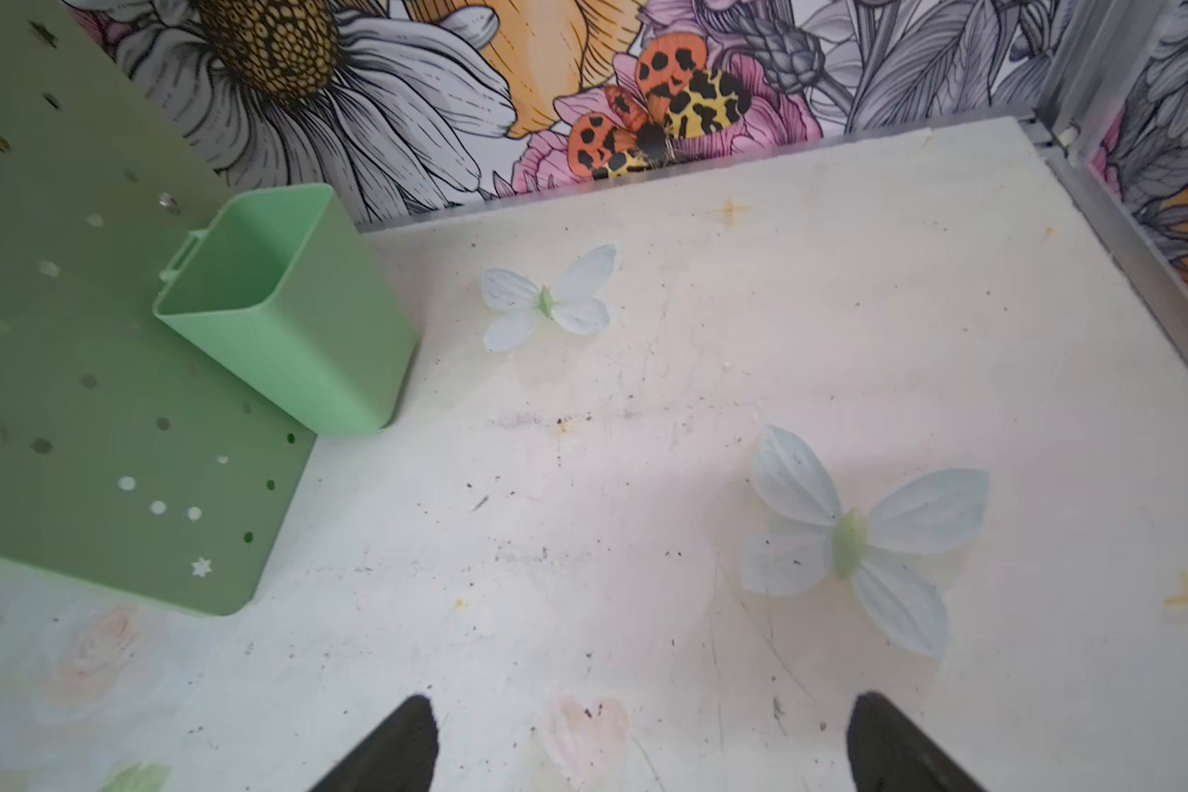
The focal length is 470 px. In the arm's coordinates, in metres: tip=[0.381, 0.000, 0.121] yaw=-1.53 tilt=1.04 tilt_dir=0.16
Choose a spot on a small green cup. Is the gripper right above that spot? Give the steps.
Small green cup: pixel (262, 308)
Where the gripper would land: (695, 746)
Error right in the image ≈ -0.169 m
Error up in the image ≈ 0.155 m
Image right, in the arm's axes = (cos(yaw), sin(yaw)) = (cos(-1.53), sin(-1.53)) = (0.041, -0.999)
Image up, in the arm's axes = (-sin(yaw), cos(yaw)) = (0.999, 0.041)
Move = error right * image right + error up * image up = -0.169 * (0.041, -0.999) + 0.155 * (0.999, 0.041) = (0.148, 0.175) m
New position = tip + move = (0.381, 0.000) + (0.148, 0.175) = (0.529, 0.175) m
Distance to move = sqrt(0.148^2 + 0.175^2) = 0.229 m
Lined up (within 0.02 m)? 0.229 >= 0.02, so no
